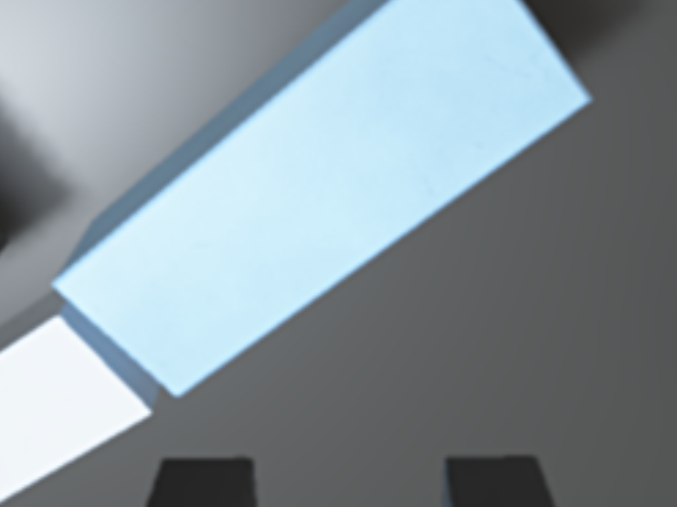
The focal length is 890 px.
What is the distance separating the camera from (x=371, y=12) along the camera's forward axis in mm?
220

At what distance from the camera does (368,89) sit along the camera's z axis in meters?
0.223

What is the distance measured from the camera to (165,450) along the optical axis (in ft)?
1.101

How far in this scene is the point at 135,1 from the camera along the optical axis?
0.259m

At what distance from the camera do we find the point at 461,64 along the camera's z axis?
21.9 cm

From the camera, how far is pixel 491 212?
28.7 centimetres

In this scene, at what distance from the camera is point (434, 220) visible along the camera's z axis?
0.288m
